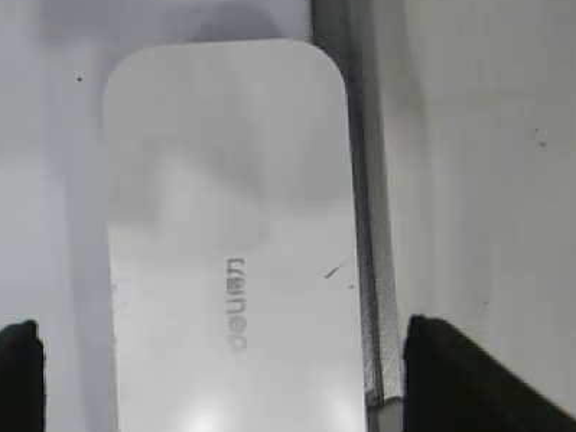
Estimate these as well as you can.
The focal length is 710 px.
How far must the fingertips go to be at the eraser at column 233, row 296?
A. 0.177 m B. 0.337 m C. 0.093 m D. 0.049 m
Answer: D.
